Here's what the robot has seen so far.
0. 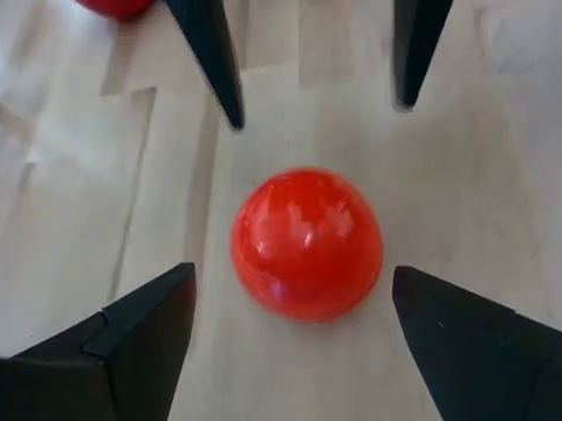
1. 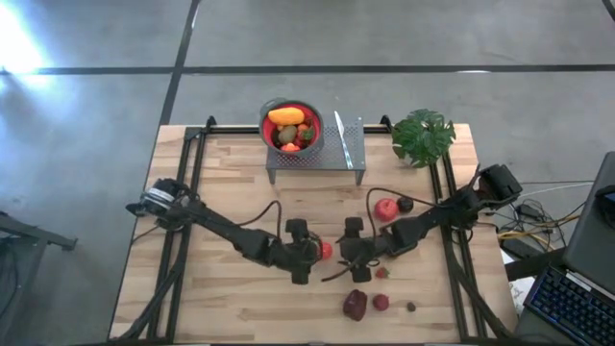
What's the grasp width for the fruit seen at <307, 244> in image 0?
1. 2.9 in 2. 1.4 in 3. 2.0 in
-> 3.
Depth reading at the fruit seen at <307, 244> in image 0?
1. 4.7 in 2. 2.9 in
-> 1.
